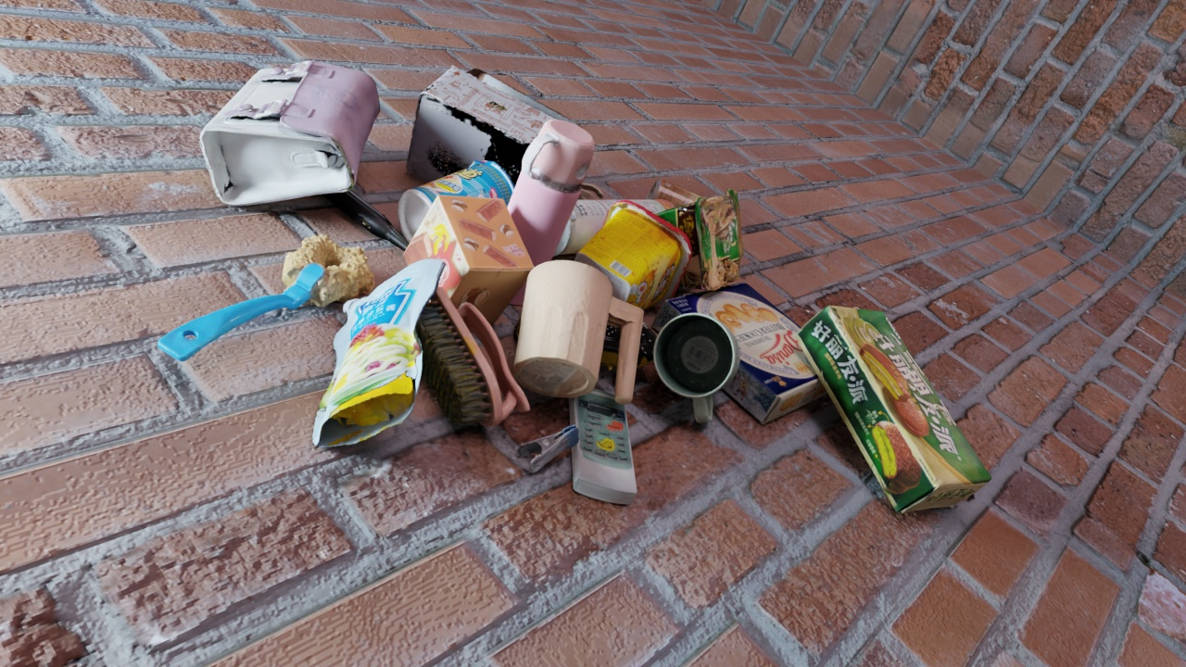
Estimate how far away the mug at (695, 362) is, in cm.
88.8
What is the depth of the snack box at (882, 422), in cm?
96.1
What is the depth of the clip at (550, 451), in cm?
73.5
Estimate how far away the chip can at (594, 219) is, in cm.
110.4
